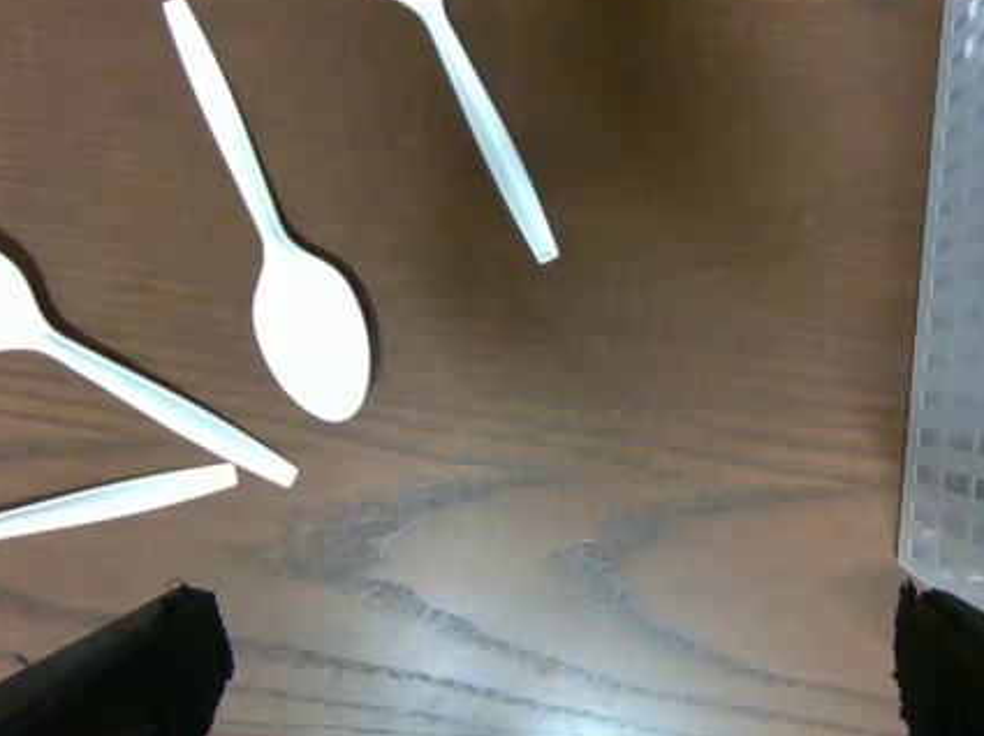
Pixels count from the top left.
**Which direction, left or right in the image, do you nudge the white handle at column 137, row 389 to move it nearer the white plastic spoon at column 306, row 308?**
Right

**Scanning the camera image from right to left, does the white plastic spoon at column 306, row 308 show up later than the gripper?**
Yes

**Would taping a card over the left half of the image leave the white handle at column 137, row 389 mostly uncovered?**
No

